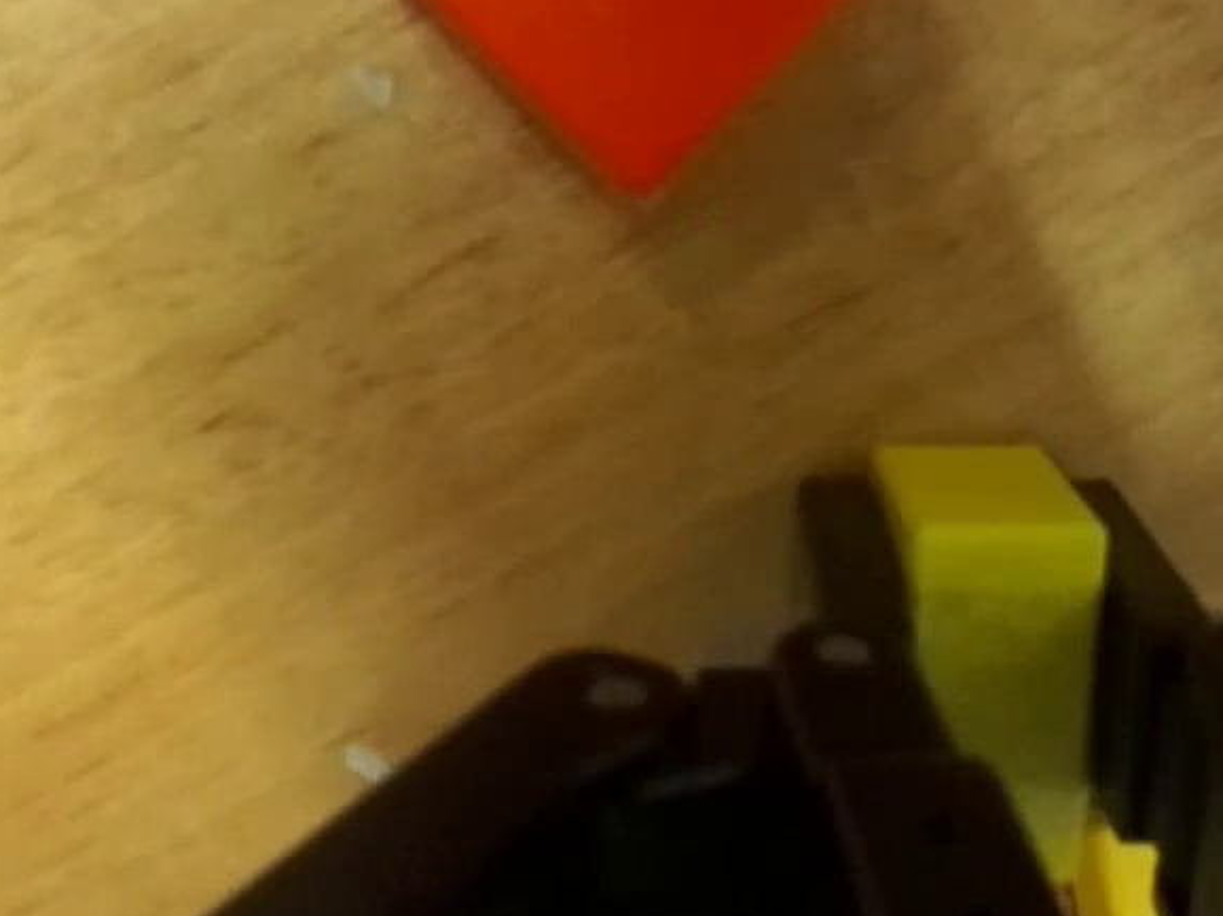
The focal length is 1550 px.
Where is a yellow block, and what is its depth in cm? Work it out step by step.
Location: (995, 521)
Edge pixels: (976, 447), (1074, 876)
Apparent size = sqrt((1074 - 976)**2 + (876 - 447)**2) = 440 px
Physical size ~ 4.4 cm
Depth = focal length * physical size / apparent size = 1550 * 4.4 / 440 = 15.5 cm
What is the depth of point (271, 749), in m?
0.170
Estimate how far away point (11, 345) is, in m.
0.155
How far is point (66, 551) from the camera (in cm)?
16.2
